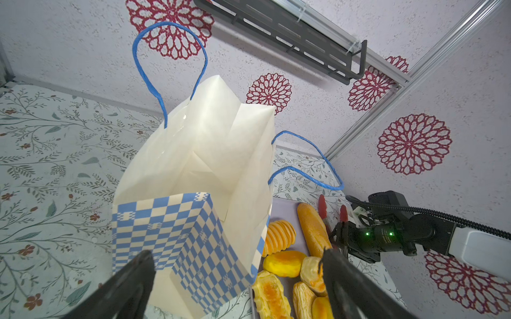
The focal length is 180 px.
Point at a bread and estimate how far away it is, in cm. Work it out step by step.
Position in the image: (311, 223)
Opposite edges: (303, 233), (325, 226)
Span in pixels = sqrt((325 - 303)**2 + (233 - 226)**2) = 23 px
True span ~ 6.4 cm
Distance = focal length * true span / span in pixels = 180 * 6.4 / 23 = 50.1 cm
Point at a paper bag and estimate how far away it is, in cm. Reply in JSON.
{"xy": [192, 200], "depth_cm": 16.1}
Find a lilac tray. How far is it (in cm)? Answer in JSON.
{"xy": [283, 206], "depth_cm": 57.2}
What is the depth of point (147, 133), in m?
0.53
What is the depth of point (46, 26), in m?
0.43
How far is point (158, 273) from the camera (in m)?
0.27
